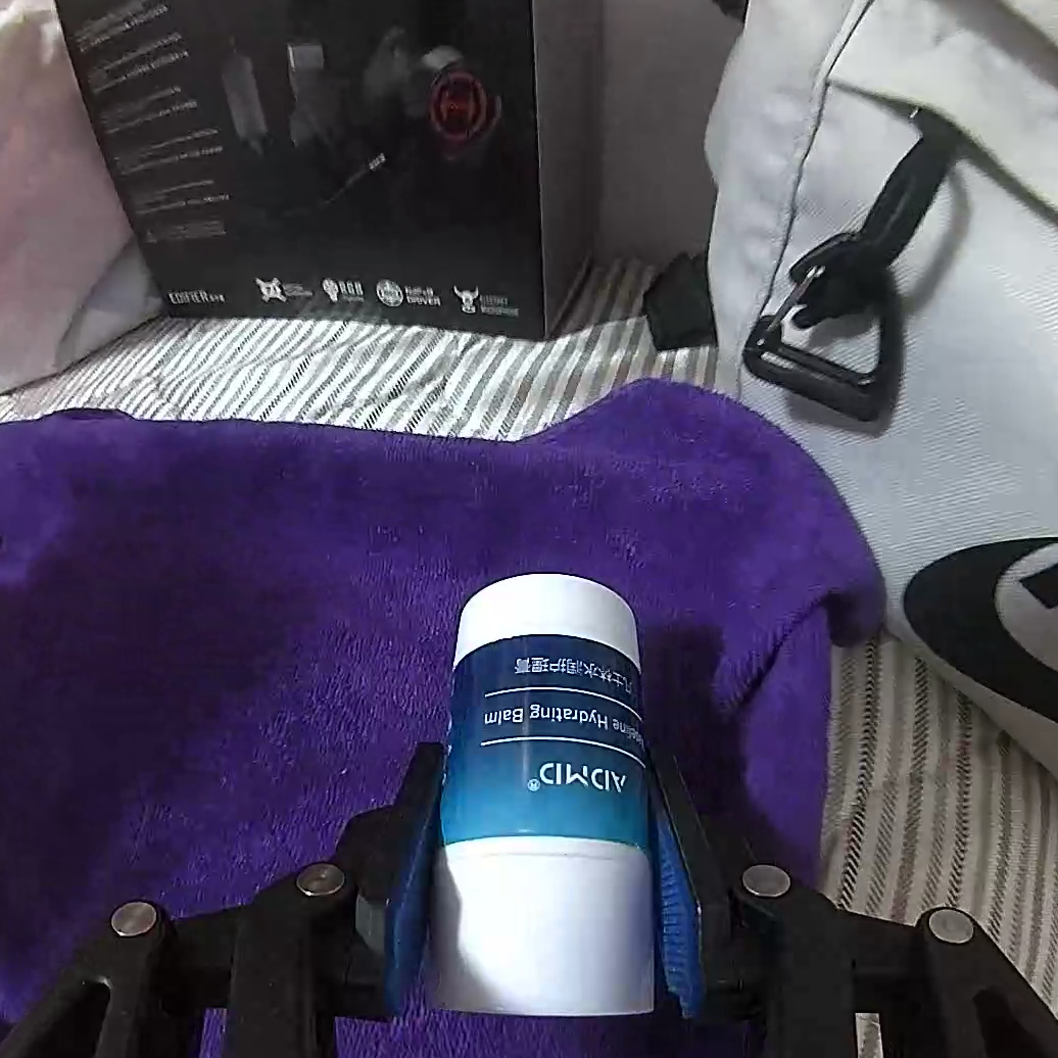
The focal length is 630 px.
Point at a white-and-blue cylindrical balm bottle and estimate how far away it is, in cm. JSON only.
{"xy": [544, 880], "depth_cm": 8.2}
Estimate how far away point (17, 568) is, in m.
0.181
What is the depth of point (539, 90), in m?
0.147
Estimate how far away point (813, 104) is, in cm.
9.0
